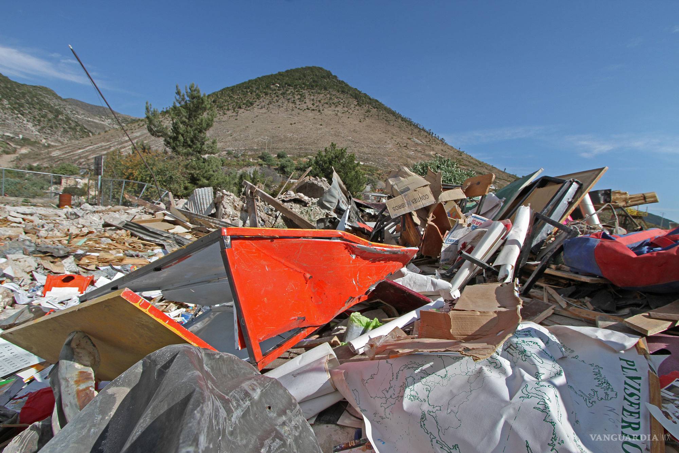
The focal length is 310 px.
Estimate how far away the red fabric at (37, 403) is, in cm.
175.7
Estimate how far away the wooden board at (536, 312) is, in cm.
308.6
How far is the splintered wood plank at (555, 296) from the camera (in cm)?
340.8
